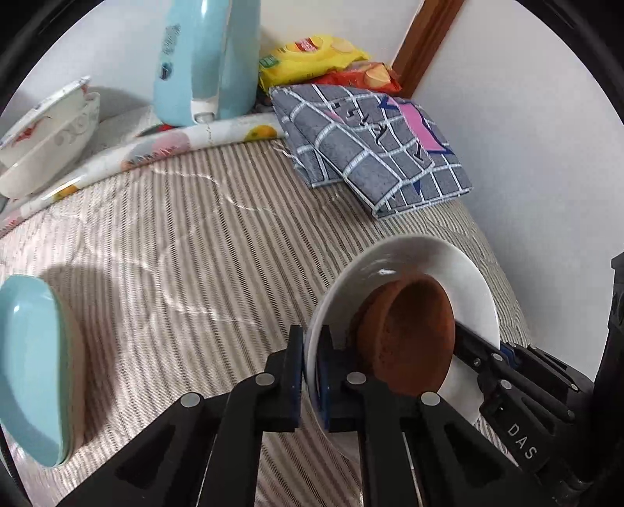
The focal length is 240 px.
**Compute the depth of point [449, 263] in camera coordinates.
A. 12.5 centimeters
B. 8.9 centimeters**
A. 12.5 centimeters

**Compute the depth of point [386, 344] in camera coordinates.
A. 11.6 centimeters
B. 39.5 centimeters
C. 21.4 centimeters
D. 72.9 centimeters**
A. 11.6 centimeters

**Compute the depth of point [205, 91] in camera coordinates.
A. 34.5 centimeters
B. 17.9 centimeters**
B. 17.9 centimeters

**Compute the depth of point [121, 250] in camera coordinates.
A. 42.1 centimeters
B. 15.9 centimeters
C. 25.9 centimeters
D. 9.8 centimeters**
B. 15.9 centimeters

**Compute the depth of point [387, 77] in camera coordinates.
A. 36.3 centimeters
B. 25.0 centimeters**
B. 25.0 centimeters

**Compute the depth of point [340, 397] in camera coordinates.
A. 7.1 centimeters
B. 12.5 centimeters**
A. 7.1 centimeters

